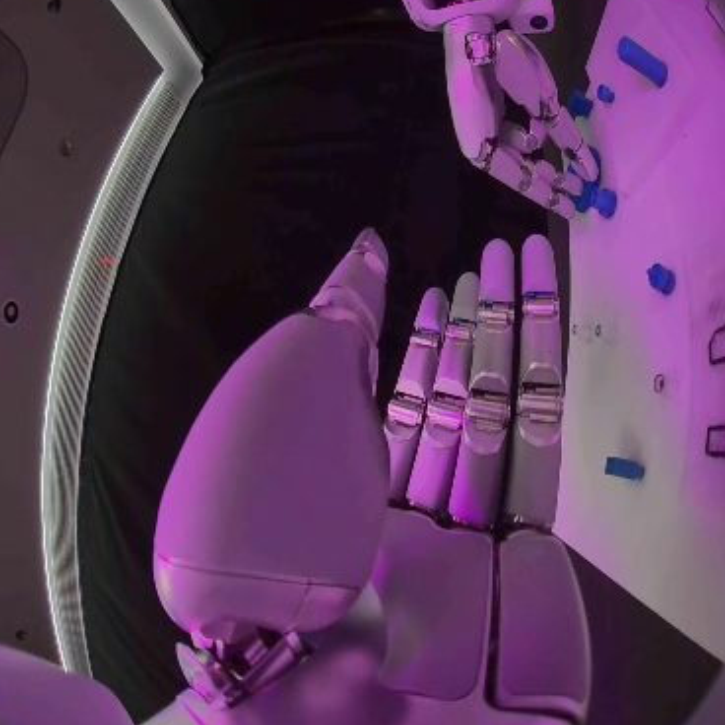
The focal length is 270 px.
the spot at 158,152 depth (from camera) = 99.3 cm
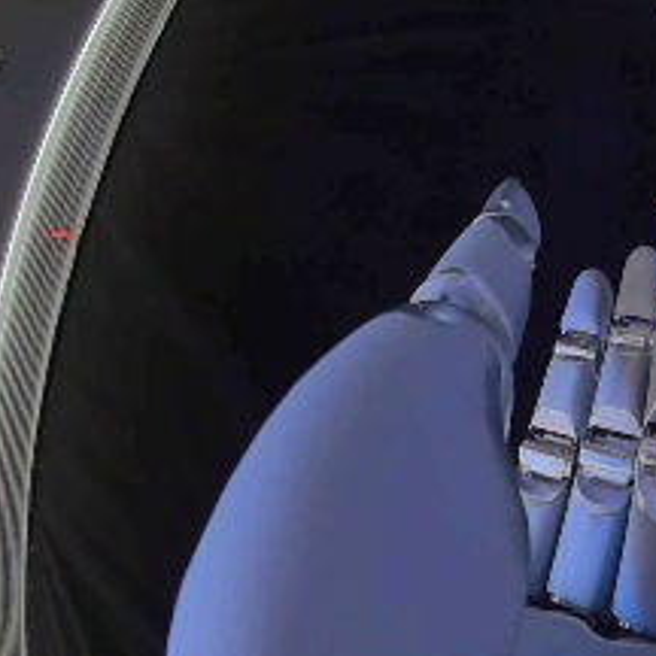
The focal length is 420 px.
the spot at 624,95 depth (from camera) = 51.6 cm
